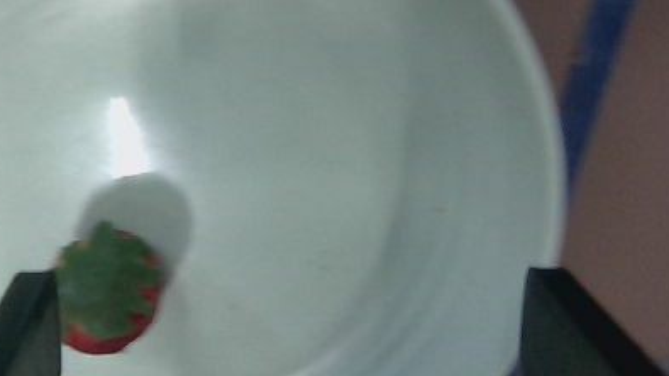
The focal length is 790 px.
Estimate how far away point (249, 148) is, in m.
0.197
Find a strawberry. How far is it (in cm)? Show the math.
Position in the image: (110, 280)
Opposite edges: (104, 222), (116, 352)
Size in pixels = √((116 - 104)² + (352 - 222)²) = 131 px
True size ≈ 3.4 cm
Distance from the camera = focal length × true size / size in pixels = 790 × 3.4 / 131 = 20.5 cm
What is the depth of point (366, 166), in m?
0.198
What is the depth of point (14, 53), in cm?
19.0
